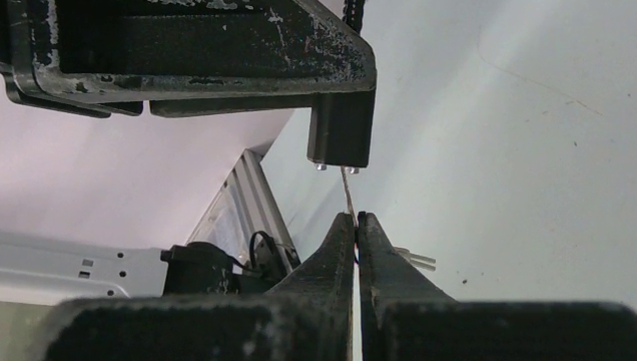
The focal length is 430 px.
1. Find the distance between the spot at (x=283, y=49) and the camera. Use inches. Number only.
4.6
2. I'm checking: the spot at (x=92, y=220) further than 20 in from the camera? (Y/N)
Y
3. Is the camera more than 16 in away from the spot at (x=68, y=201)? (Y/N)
Y
